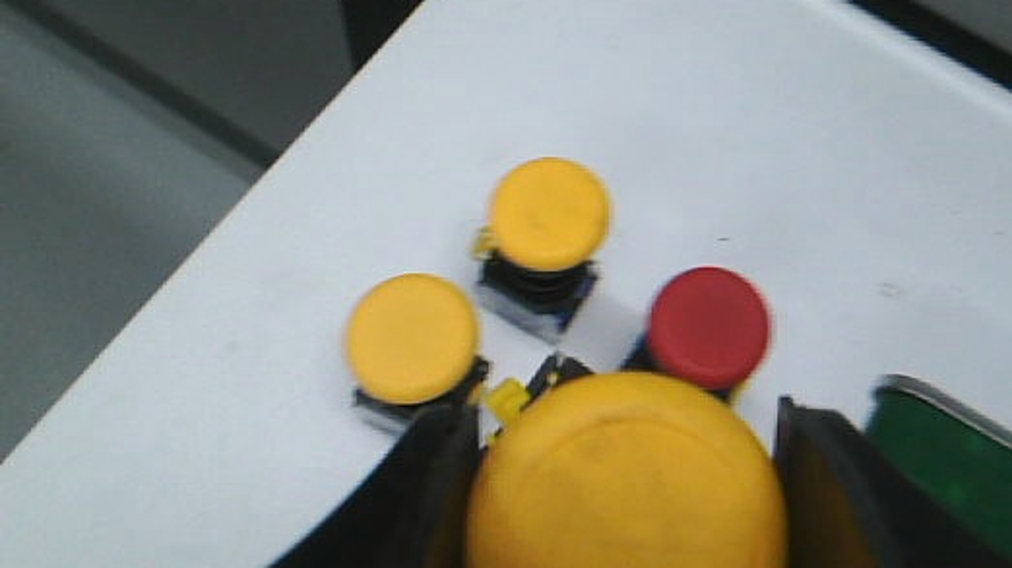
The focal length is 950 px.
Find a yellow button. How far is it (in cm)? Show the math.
Position in the image: (627, 528)
Edge pixels: (468, 547), (786, 547)
Apparent size = 786 - 468 = 318 px
Physical size ≈ 3.7 cm
Distance = focal length × physical size / apparent size = 950 × 3.7 / 318 = 11.1 cm
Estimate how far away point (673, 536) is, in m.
0.107
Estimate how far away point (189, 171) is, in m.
1.157
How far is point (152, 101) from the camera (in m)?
1.168
